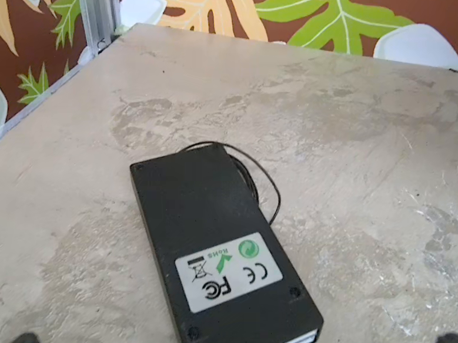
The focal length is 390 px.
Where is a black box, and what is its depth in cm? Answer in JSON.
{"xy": [208, 215], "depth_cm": 23.5}
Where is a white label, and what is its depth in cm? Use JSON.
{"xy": [231, 271], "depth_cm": 20.7}
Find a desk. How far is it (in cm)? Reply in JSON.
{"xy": [441, 184], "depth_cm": 30.7}
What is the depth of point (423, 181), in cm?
30.8
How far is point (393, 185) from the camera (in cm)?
30.3
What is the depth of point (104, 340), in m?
0.202
